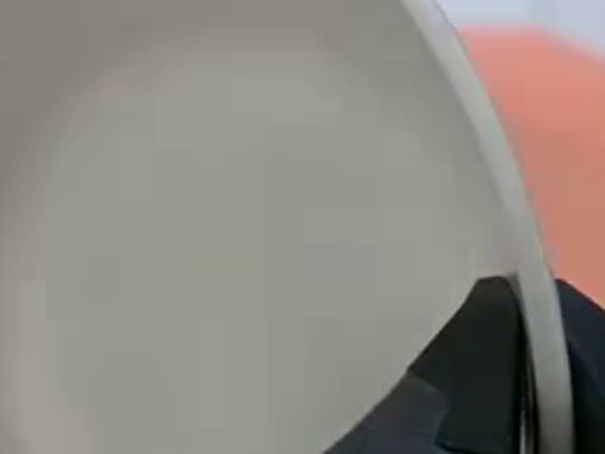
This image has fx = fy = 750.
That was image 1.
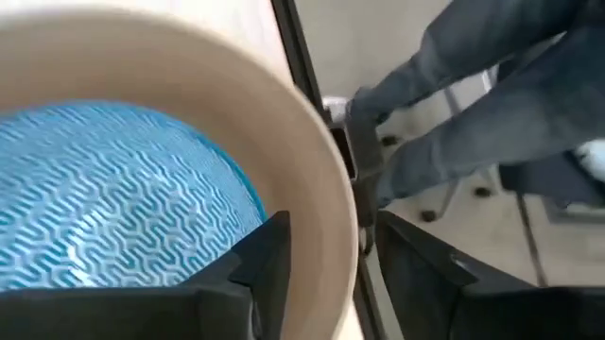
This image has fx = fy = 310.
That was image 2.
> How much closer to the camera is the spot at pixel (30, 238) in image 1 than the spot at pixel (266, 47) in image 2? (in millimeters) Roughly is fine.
55 millimeters
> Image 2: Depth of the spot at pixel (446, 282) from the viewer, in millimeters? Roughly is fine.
62 millimeters
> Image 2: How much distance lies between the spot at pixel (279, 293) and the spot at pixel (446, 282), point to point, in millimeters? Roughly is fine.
43 millimeters
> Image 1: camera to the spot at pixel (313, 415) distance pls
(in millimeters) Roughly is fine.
145 millimeters
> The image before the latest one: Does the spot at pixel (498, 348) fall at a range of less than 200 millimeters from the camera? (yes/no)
Yes
